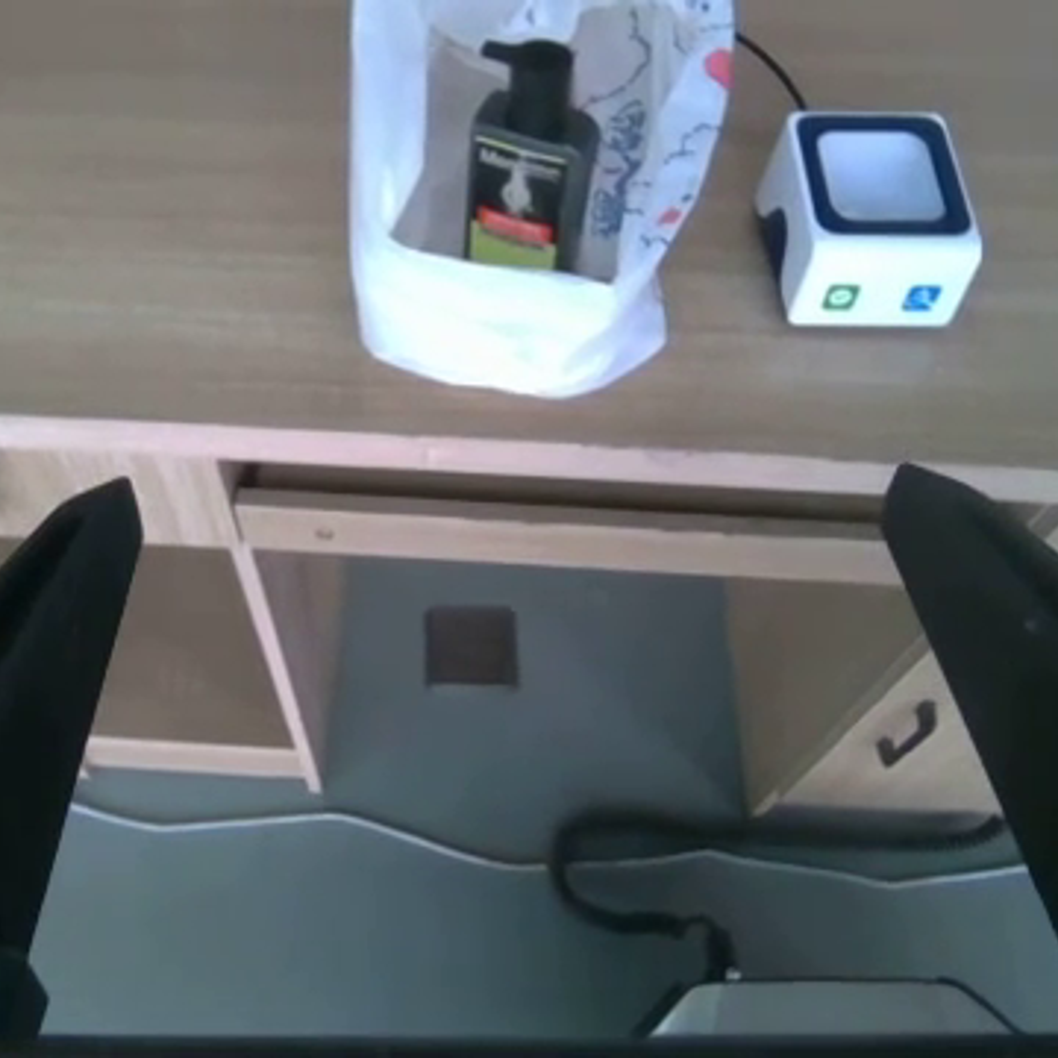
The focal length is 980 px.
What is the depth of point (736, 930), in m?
1.075
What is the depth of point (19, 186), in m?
0.625
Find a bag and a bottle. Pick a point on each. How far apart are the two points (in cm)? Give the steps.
Bag: at (480, 324), depth ≈ 46.9 cm
Bottle: at (530, 133), depth ≈ 49.4 cm
Offset in the image plane ≈ 10.7 cm
Depth offset = 49.4 − 46.9 = 2.5 cm
Straight-line distance = √(offset in the image plane² + depth offset²) = √(10.7² + 2.5²) = 11.0 cm
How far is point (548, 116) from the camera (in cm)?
48.7
